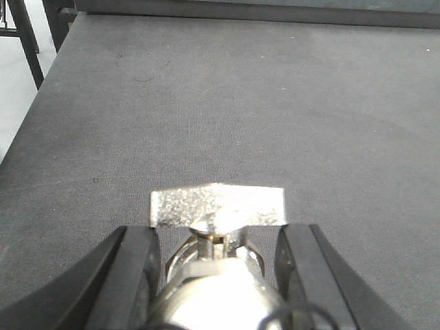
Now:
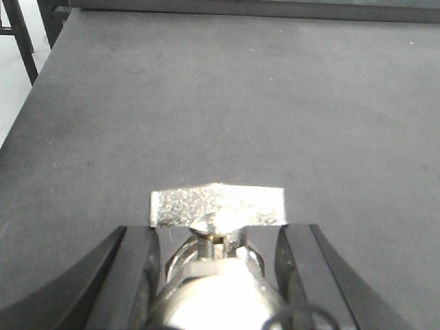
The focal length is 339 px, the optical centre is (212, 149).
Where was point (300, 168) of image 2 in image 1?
[315, 187]
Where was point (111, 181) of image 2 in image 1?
[117, 199]
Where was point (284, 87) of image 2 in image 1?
[298, 97]
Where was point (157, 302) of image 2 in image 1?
on the gripper
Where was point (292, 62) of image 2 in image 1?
[305, 70]
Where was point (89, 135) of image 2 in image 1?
[94, 149]
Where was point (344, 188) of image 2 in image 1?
[363, 209]
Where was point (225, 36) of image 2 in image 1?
[235, 42]
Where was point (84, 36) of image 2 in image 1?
[91, 41]
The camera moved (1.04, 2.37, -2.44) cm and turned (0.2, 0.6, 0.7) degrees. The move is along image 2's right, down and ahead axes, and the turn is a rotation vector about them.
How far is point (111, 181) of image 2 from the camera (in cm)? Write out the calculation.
Match in image 1: (117, 199)
Lens distortion: small
With the camera's turn undone = (117, 199) rotated by (-0.2, -0.6, -0.7) degrees = (114, 202)
Parallax in y = 202 - 181 = 21 px
Pixels from centre = 202 - 149 = 53 px
Depth = (focal length * move down - pixels from centre * move ahead) / parallax = (339 * 2.37 - 53 * (-2.44)) / 21 = (803.43 - (-129.32)) / 21 = 932.75 / 21 = 44.4 cm
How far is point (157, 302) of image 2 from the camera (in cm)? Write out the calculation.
Match in image 1: it moves with the camera, so can't triangulate
Estimated depth: about 9.5 cm
